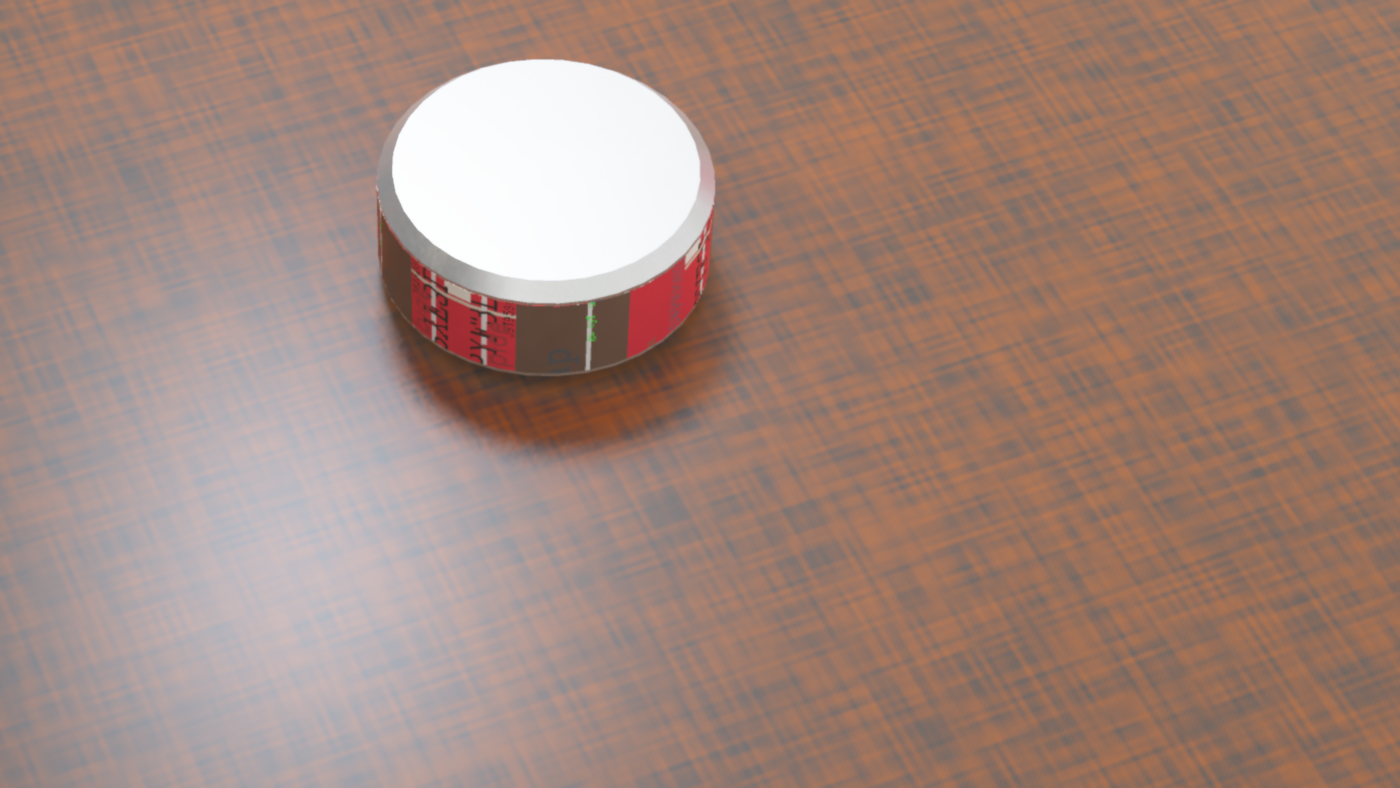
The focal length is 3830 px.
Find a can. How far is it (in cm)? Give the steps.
Position in the image: (545, 217)
Edge pixels: (377, 218), (713, 218)
Size in the image = 713 − 377 = 336 px
Real size ≈ 8.4 cm
Depth = focal length × real size / size in the image = 3830 × 8.4 / 336 = 95.8 cm
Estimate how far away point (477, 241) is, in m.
0.94
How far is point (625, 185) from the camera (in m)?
0.96
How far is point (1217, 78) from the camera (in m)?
1.04
